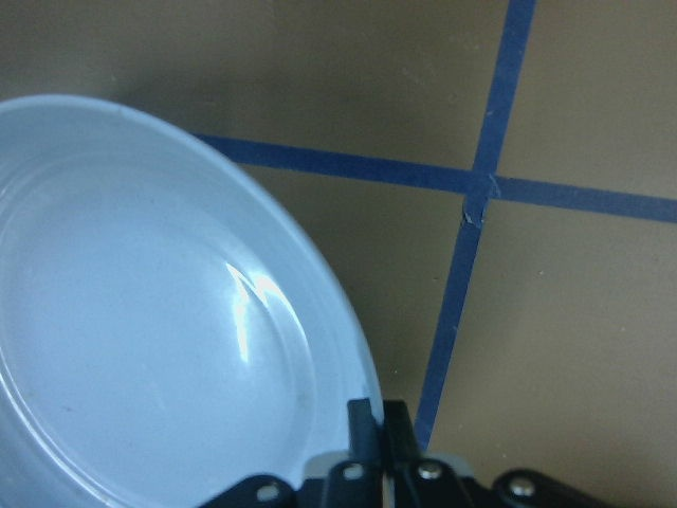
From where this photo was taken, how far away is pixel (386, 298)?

Around 23.0 centimetres.

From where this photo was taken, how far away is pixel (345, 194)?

Around 21.3 centimetres.

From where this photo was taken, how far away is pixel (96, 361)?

Around 19.0 centimetres.

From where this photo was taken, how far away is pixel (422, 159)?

Around 20.5 centimetres.

